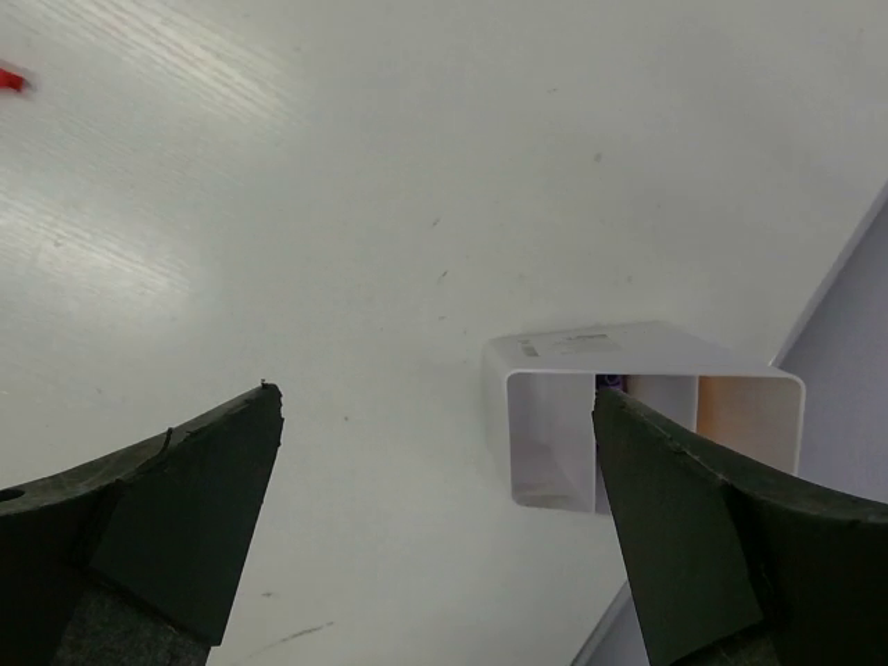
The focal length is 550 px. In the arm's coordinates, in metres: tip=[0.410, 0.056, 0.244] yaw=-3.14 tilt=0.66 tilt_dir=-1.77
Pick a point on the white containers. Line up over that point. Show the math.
White containers: at (555, 354)
Spot straight below the gripper: (399, 279)
Offset right in the picture ≈ 0.095 m
Offset up in the picture ≈ -0.042 m
Picture right, in the arm's axes = (cos(yaw), sin(yaw)) = (cos(-3.14), sin(-3.14)) = (-1.000, -0.002)
Picture up, in the arm's axes = (-sin(yaw), cos(yaw)) = (0.002, -1.000)
Move = offset right * picture right + offset up * picture up = 0.095 * (-1.000, -0.002) + (-0.042) * (0.002, -1.000) = (-0.095, 0.042) m
New position = tip + move = (0.410, 0.056) + (-0.095, 0.042) = (0.315, 0.098) m
Distance to move = sqrt((-0.095)^2 + 0.042^2) = 0.104 m
Lined up before the move (within 0.02 m)? 0.104 >= 0.02, so no
